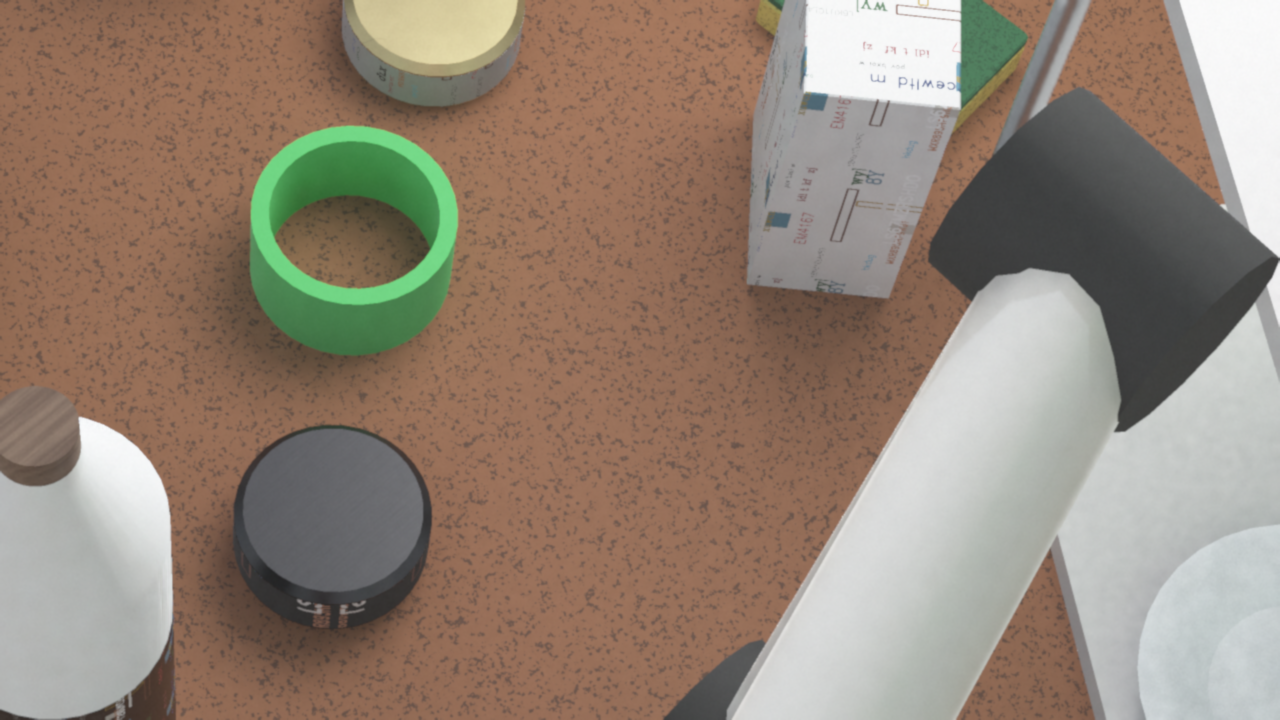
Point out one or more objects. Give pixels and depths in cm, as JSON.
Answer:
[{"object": "box", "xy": [849, 140], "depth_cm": 138.2}]

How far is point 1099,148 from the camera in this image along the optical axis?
930mm

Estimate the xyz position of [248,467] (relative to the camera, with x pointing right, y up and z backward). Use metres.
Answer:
(-0.169, -0.046, -1.391)

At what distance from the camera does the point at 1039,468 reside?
35.61 inches

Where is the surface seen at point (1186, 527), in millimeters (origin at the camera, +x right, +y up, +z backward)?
(245, -75, -1449)

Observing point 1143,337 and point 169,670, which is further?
point 169,670

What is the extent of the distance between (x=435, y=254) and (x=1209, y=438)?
362 mm

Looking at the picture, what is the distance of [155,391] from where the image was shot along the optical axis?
143.7 cm

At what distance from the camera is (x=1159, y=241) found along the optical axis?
91.7cm

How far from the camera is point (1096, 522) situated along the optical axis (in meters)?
1.45

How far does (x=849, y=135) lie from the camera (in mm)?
1379

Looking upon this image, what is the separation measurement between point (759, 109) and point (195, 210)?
267 millimetres

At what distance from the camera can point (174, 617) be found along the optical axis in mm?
1388

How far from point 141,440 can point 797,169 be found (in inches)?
12.30

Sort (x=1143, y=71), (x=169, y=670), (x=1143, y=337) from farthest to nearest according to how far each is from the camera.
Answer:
(x=1143, y=71) → (x=169, y=670) → (x=1143, y=337)

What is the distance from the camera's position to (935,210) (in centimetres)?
152.8

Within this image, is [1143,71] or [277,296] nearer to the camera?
[277,296]

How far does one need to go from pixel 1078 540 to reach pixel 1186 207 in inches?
20.85
